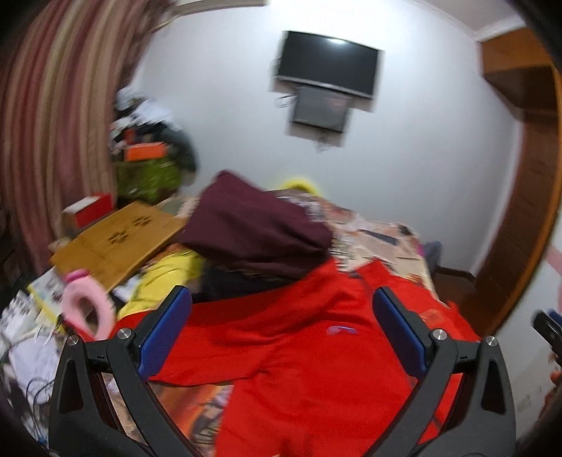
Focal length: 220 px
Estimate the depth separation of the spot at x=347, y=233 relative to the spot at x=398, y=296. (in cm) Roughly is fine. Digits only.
41

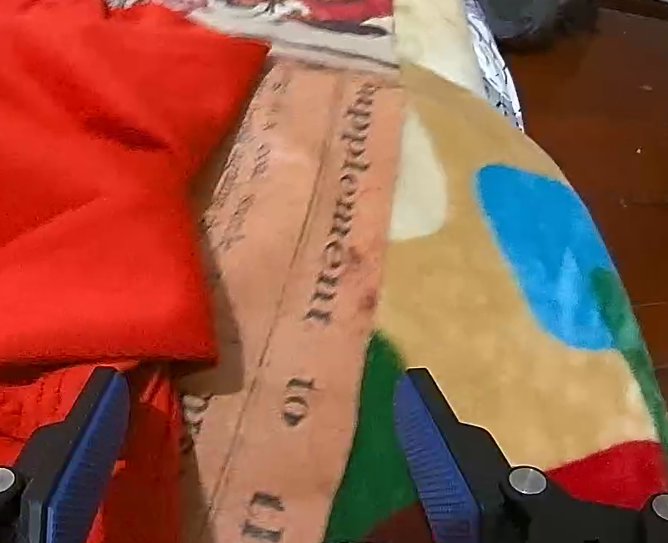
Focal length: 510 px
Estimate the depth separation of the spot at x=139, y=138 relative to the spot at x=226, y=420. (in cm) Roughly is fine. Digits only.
3

